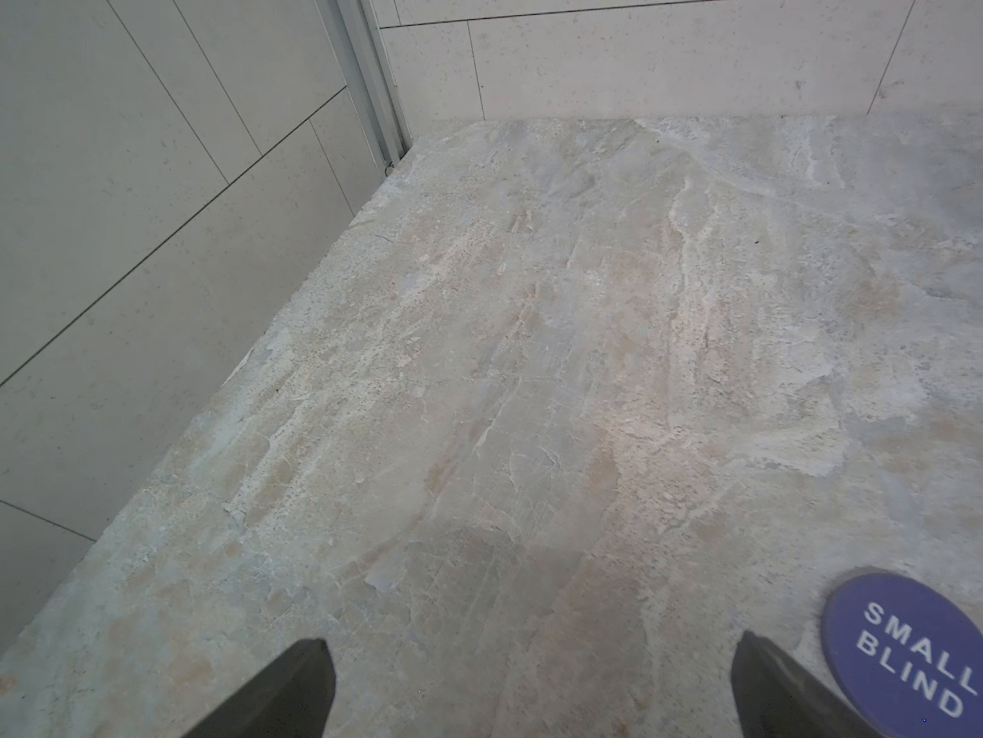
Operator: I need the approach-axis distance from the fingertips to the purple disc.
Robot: 2.3 cm.
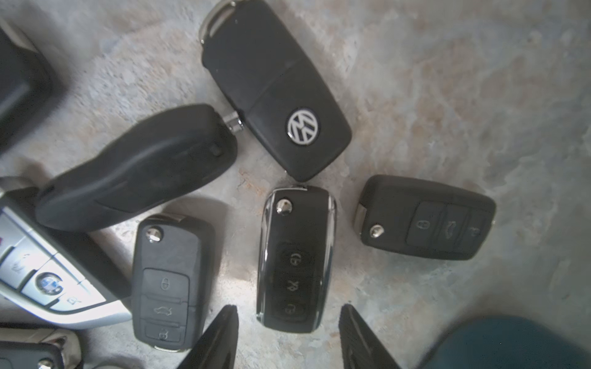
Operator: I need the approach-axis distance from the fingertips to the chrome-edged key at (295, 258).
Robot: 0.9 cm.
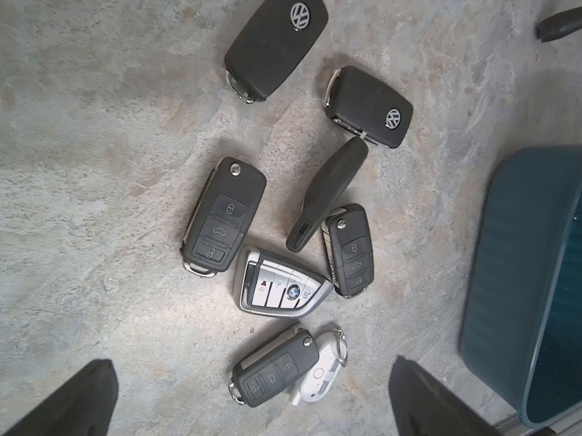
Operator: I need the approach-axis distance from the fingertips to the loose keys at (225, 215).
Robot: 8.5 cm.
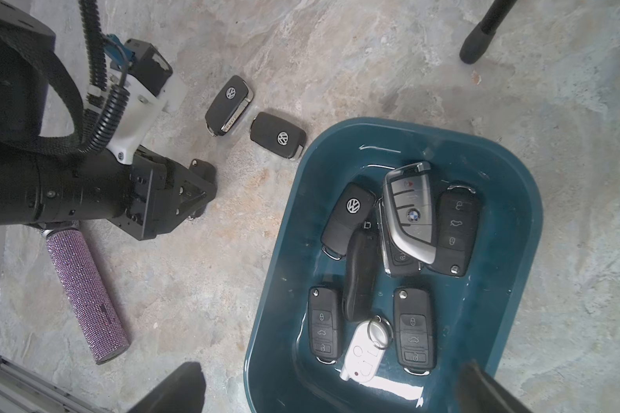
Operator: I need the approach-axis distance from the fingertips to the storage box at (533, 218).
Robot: 7.8 cm.
